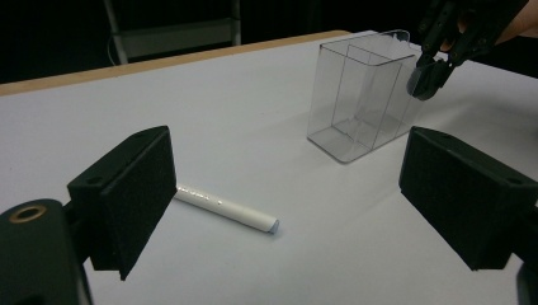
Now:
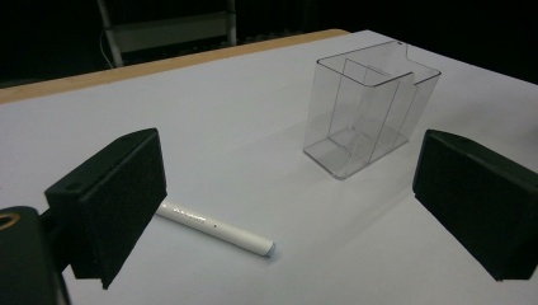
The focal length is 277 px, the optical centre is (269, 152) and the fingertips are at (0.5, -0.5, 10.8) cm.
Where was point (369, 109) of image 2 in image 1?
[370, 101]
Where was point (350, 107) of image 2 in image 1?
[352, 99]
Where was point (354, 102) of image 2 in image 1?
[355, 94]
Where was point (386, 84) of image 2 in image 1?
[388, 65]
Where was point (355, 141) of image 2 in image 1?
[358, 129]
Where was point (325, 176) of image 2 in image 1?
[329, 161]
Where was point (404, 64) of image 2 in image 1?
[406, 51]
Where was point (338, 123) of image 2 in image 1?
[340, 114]
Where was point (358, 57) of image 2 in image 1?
[361, 44]
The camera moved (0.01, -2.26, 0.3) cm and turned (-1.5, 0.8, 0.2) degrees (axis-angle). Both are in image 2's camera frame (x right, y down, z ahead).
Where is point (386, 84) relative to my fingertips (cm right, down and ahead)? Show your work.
In image 1: (388, 65)
Lens distortion: small
Corrected for the turn = (388, 65) rotated by (1.5, -0.8, -0.2) degrees = (384, 57)
Disparity in y = 57 - 84 = -27 px
Pixels from centre = 57 - 152 = -95 px
Depth = (focal length * move down - pixels from centre * move ahead) / disparity = (277 * (-2.26) - (-95) * 0.3) / (-27) = (-626.02 - (-28.5)) / (-27) = -597.52 / (-27) = 22.1 cm
Right of the camera = (x - centre x) * depth / focal length = (386 - 269) * 22.1 / 277 = 9.3 cm
Down from the camera = (y - centre y) * depth / focal length = (84 - 152) * 22.1 / 277 = -5.4 cm
From the fingertips = (right, down, depth) - fingertips = (9.3, -5.4, 22.1) - (0.5, -0.5, 10.8) = (8.8, -4.9, 11.3) cm
Would closing now pinch that exact spot? no
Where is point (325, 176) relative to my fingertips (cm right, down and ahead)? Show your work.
In image 1: (329, 161)
Lens distortion: small
Corrected for the turn = (329, 161) rotated by (1.5, -0.8, -0.2) degrees = (325, 154)
Disparity in y = 154 - 176 = -22 px
Pixels from centre = 154 - 152 = 2 px
Depth = (focal length * move down - pixels from centre * move ahead) / disparity = (277 * (-2.26) - 2 * 0.3) / (-22) = (-626.02 - 0.6) / (-22) = -626.62 / (-22) = 28.5 cm
Right of the camera = (x - centre x) * depth / focal length = (325 - 269) * 28.5 / 277 = 5.8 cm
Down from the camera = (y - centre y) * depth / focal length = (176 - 152) * 28.5 / 277 = 2.5 cm
From the fingertips = (right, down, depth) - fingertips = (5.8, 2.5, 28.5) - (0.5, -0.5, 10.8) = (5.3, 3.0, 17.7) cm
Would closing now pinch that exact spot? no
